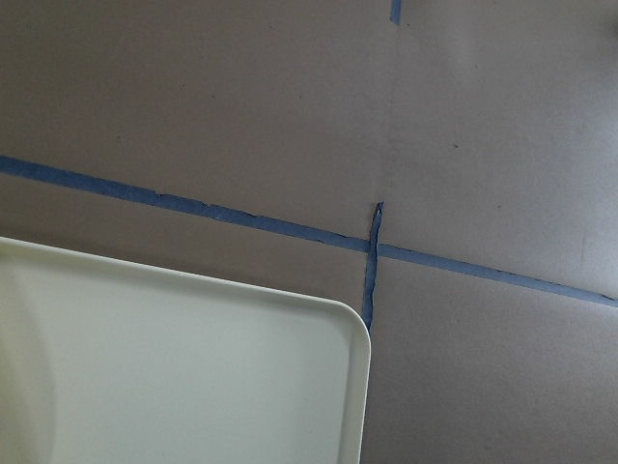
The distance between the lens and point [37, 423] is 0.243 m.
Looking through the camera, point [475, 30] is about 0.447 m away.
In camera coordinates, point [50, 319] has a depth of 0.254 m.
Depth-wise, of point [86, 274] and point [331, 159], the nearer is point [86, 274].
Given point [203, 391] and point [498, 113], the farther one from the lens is point [498, 113].
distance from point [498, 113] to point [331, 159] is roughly 0.202 m
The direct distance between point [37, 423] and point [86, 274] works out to 0.084 m.
